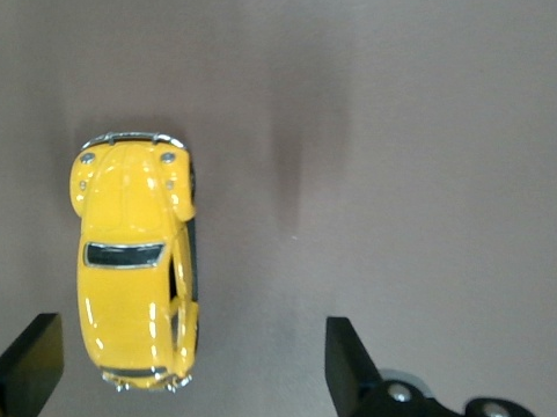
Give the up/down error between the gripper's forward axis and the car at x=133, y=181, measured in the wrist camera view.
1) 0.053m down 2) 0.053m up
2)
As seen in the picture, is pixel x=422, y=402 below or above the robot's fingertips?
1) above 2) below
2)
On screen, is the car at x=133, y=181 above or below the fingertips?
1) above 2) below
1)
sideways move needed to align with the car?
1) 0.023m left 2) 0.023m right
1)
